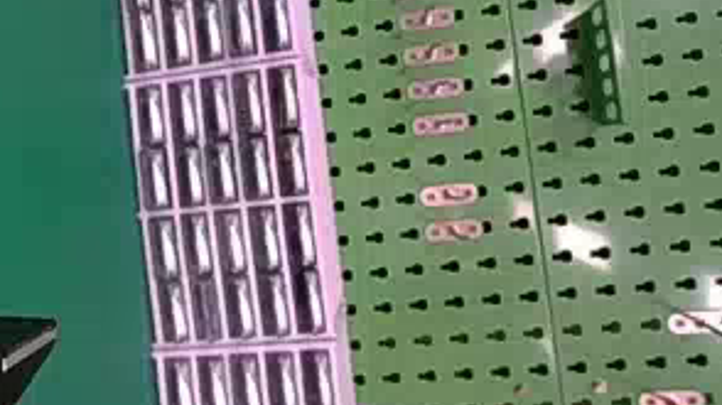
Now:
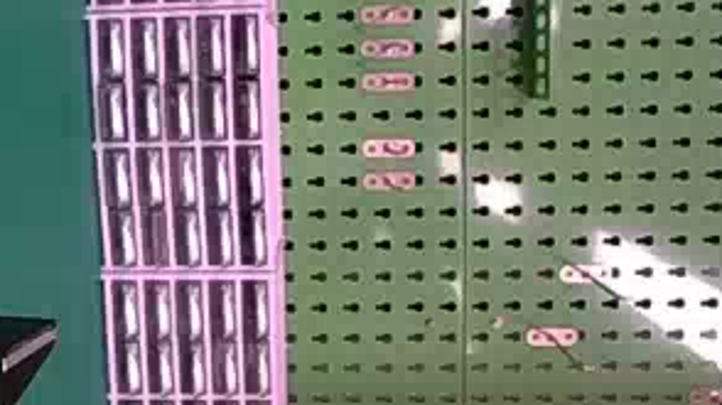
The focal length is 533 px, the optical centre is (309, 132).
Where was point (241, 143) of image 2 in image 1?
[288, 200]
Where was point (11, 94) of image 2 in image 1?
[46, 166]
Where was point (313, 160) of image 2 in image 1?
[368, 215]
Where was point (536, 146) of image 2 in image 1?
[616, 177]
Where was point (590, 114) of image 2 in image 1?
[675, 136]
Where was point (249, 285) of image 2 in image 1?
[308, 356]
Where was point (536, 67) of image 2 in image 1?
[603, 90]
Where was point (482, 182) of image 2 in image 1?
[559, 224]
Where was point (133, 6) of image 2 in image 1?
[170, 70]
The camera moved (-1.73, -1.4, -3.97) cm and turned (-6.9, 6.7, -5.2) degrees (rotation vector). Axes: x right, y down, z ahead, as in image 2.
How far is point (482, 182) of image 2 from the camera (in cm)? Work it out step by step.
In image 1: (559, 224)
Lens distortion: small
Without the rotation = (559, 224) rotated by (6.9, -6.7, 5.2) degrees = (478, 174)
Disparity in y = 174 − 182 = -8 px, too small to triangulate
Estimated depth ≈ 80.7 cm
